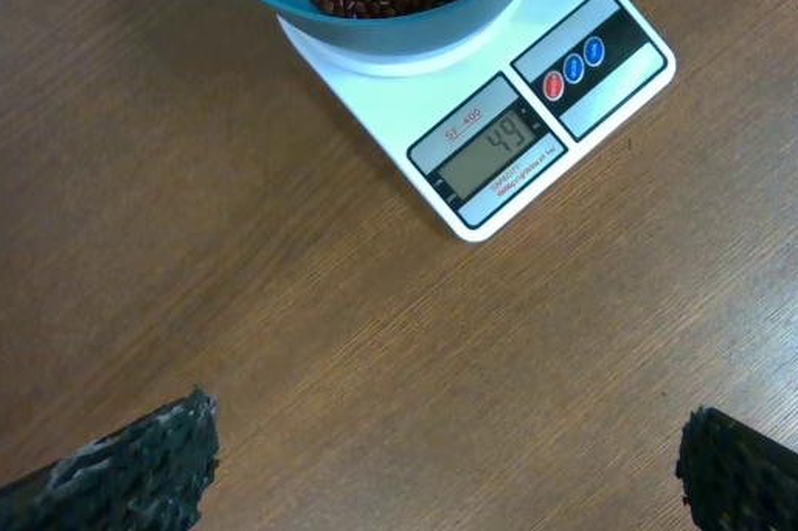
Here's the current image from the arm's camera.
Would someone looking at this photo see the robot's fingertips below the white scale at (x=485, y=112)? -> yes
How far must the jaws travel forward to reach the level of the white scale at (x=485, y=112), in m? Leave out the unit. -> 0.202
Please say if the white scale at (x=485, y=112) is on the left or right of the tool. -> right
